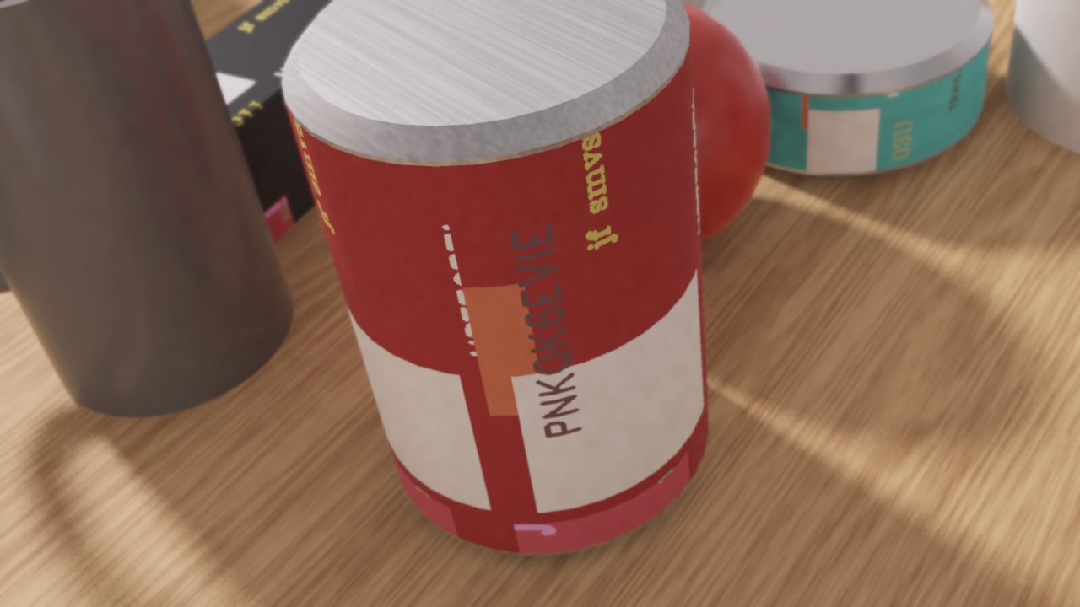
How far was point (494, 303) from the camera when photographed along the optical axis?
0.210 meters

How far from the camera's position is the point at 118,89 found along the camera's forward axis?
0.257m

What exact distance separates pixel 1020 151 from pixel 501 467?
0.199 m

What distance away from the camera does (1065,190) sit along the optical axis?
33.3 cm

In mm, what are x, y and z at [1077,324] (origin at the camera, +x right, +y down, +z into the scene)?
(131, 5, 294)

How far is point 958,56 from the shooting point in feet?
1.085

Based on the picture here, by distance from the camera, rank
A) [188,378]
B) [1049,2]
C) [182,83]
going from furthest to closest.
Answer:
[1049,2]
[188,378]
[182,83]

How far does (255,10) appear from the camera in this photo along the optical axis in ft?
1.265

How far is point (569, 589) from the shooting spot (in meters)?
0.255

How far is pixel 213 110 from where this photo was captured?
0.284 meters

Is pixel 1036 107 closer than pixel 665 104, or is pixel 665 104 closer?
pixel 665 104

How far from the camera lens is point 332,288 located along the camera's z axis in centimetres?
34.1

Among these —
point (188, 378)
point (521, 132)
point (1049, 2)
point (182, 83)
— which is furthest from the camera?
point (1049, 2)

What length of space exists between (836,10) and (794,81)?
0.037 meters

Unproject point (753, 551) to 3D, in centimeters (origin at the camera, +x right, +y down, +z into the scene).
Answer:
(4.5, 5.3, 25.6)

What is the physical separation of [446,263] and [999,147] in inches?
8.38

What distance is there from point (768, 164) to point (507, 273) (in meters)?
0.167

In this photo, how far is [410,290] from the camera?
21.3 cm

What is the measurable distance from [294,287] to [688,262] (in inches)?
5.88

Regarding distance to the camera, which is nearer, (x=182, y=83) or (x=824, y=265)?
(x=182, y=83)

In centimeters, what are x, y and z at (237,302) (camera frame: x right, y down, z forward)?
(-7.6, 0.0, 30.4)

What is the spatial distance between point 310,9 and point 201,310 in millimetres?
127
